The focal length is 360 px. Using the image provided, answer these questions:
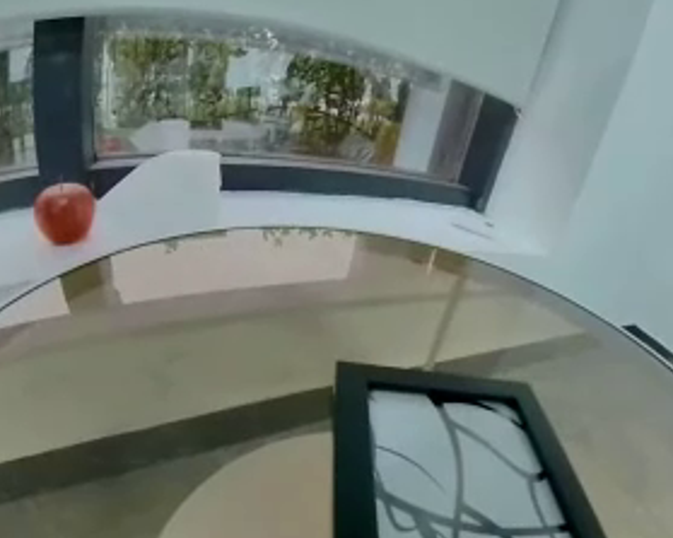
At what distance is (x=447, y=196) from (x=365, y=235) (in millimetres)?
615

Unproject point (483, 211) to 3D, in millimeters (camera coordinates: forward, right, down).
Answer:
(946, 380, -168)

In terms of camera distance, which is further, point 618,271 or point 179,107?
point 618,271

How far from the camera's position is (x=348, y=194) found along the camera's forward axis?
2.722 ft

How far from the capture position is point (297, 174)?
774 millimetres

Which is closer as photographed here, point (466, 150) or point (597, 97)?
point (597, 97)

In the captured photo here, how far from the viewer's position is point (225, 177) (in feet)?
2.35

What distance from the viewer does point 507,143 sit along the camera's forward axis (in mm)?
869

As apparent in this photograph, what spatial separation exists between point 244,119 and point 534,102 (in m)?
0.64

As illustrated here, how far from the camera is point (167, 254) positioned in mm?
330

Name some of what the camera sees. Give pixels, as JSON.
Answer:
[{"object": "glass table", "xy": [104, 382]}]

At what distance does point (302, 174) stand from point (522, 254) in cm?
47.7

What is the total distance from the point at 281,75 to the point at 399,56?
26.3 cm

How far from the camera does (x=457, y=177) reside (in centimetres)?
100.5

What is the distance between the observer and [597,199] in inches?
28.97

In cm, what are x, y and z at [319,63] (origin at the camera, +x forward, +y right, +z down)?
(80.5, -4.7, -44.5)

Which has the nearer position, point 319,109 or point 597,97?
point 597,97

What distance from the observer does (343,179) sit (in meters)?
0.82
